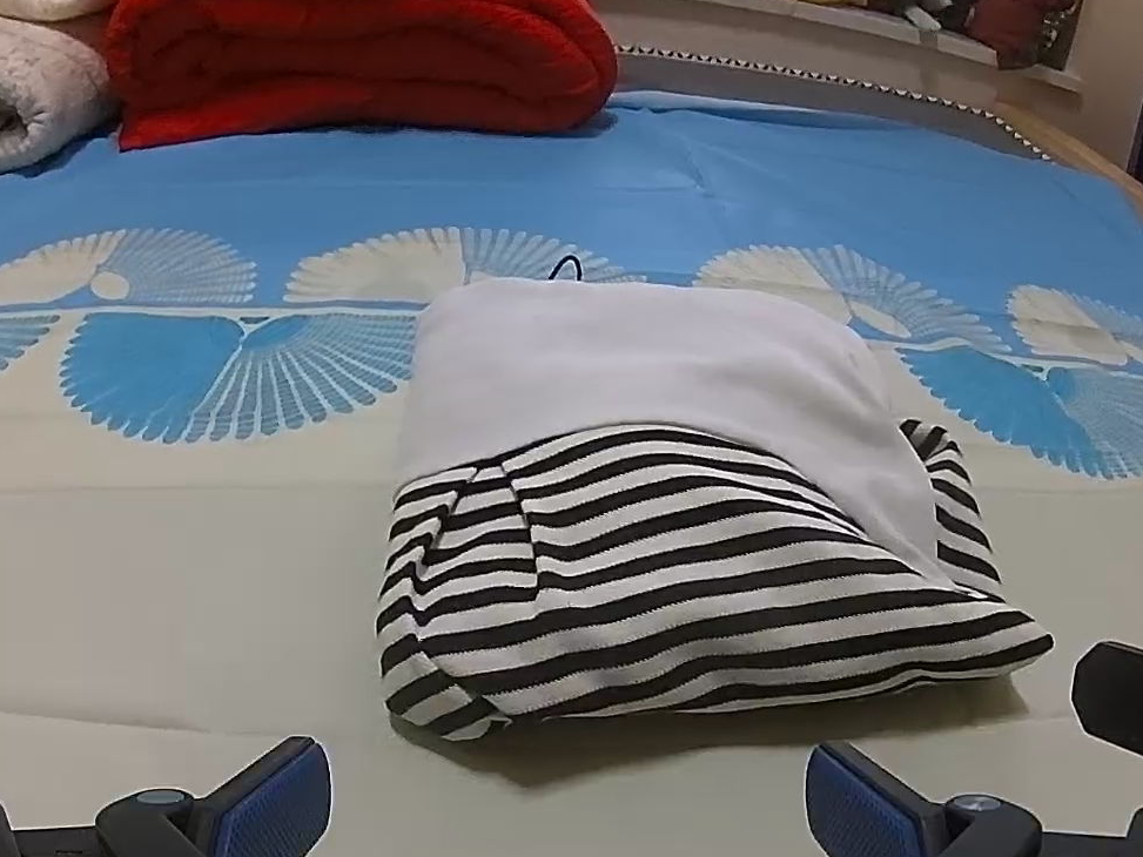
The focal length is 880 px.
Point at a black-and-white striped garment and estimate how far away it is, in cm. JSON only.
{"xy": [596, 572], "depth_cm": 31.8}
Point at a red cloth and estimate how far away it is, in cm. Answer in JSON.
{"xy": [282, 21], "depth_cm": 76.7}
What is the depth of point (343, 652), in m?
0.366
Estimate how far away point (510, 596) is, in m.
0.308
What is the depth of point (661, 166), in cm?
86.8
